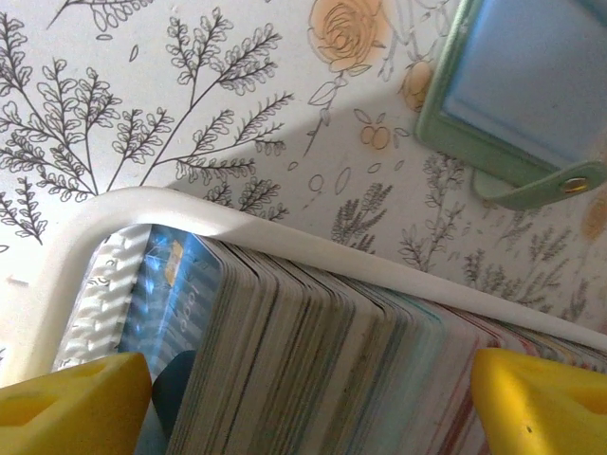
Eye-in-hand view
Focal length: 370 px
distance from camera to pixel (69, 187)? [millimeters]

108 mm

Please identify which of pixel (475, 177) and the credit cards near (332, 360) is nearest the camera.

The credit cards near (332, 360)

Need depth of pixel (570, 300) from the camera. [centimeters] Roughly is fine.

24 cm

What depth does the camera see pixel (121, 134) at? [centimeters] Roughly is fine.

11 cm

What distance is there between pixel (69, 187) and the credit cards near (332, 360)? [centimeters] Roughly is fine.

9 cm

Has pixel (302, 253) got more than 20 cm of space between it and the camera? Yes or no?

No

